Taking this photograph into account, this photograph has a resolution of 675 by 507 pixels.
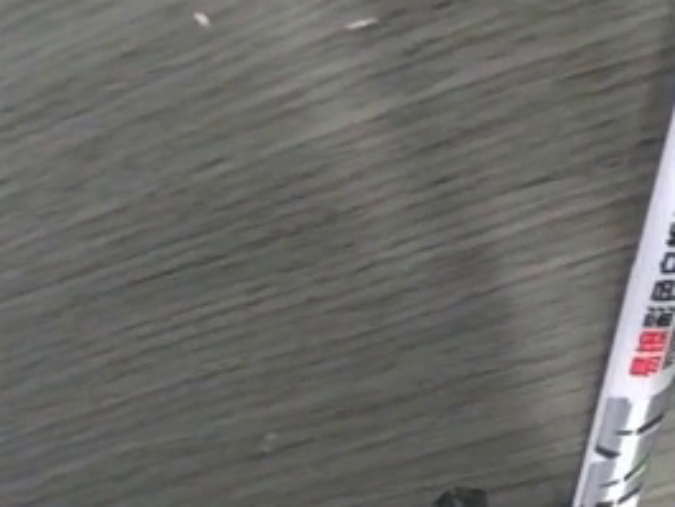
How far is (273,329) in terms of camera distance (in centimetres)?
18.1

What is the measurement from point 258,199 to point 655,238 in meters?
0.059

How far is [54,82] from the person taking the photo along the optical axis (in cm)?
17.1

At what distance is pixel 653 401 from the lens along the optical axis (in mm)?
153

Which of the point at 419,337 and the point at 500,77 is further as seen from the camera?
the point at 419,337

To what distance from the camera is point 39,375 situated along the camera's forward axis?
0.658 feet

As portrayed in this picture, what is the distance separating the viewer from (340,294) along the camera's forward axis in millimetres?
174

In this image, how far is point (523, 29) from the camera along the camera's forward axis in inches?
5.71

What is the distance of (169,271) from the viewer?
0.595 ft

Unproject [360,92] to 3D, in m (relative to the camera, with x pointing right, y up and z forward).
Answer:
(0.004, 0.021, 0.157)

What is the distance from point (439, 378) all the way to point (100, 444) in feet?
0.214

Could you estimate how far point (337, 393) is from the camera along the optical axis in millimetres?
184

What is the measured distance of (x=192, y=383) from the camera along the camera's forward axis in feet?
0.628

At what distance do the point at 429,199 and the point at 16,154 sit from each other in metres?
0.062

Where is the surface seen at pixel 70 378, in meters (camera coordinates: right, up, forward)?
(-0.043, -0.022, 0.199)

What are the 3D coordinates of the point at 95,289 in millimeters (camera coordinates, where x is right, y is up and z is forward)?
(-37, -6, 187)

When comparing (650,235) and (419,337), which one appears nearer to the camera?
(650,235)

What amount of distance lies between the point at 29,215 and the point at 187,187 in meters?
0.027

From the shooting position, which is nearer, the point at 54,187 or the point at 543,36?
the point at 543,36

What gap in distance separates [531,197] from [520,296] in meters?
0.017
